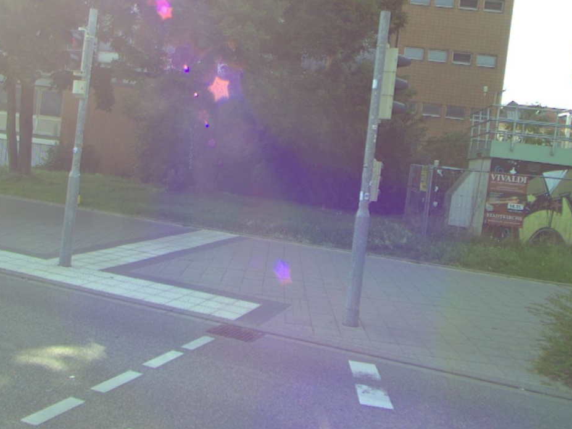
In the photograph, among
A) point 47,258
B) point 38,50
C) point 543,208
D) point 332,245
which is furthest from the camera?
point 543,208

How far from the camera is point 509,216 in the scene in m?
14.9

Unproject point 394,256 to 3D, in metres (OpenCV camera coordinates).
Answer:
(2.19, 0.82, 12.89)

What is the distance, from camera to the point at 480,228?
52.3 feet

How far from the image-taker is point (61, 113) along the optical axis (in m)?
30.4

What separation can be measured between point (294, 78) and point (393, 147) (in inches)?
322

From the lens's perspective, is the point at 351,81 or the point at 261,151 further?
the point at 261,151

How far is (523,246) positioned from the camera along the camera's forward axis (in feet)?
48.2

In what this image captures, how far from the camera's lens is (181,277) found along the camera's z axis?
28.0 feet

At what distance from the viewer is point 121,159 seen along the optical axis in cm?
3002

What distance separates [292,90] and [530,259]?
23.7 ft

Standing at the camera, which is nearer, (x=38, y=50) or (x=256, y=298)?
(x=256, y=298)

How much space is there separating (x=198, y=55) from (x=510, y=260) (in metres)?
8.33

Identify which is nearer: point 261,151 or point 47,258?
point 47,258

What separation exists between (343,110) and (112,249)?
8.78m

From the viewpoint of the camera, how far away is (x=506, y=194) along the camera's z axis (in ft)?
48.7

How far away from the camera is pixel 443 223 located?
1753 cm

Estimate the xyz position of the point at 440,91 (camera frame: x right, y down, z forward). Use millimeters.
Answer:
(10407, -8152, 42548)

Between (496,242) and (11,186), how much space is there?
13518 millimetres

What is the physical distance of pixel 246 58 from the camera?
48.0ft

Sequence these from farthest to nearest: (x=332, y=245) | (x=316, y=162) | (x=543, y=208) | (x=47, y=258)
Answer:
(x=316, y=162) → (x=543, y=208) → (x=332, y=245) → (x=47, y=258)

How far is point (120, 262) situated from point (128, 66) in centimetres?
750

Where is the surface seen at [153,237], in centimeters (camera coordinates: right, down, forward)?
(-261, 44, 1176)
